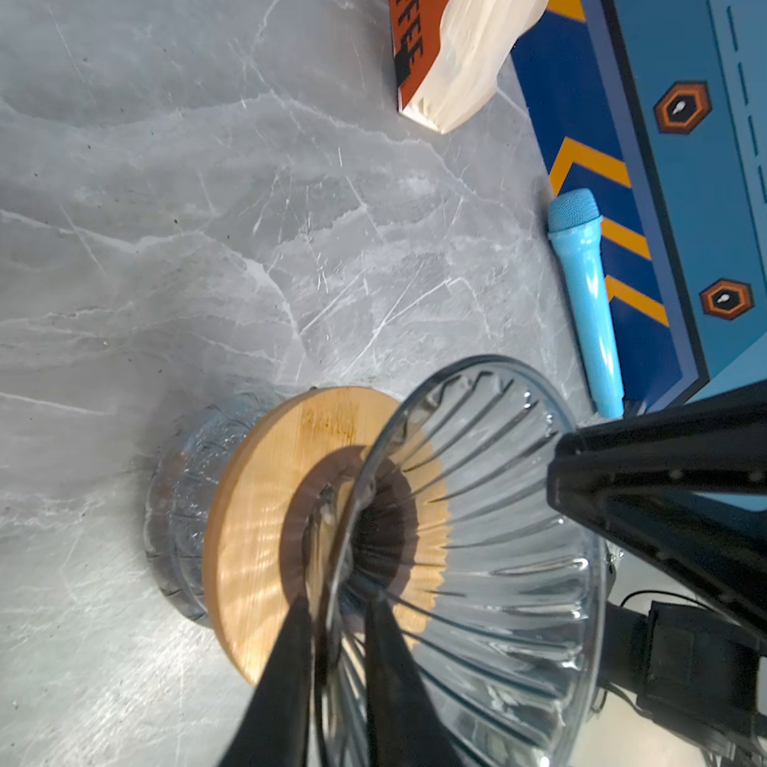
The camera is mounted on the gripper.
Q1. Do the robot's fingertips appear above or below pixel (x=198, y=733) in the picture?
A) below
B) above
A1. B

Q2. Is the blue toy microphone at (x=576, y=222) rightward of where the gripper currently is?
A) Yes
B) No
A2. A

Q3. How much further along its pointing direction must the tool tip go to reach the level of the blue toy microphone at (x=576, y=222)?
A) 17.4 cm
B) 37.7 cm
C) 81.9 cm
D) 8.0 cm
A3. B

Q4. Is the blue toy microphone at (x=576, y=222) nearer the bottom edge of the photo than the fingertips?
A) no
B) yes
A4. A

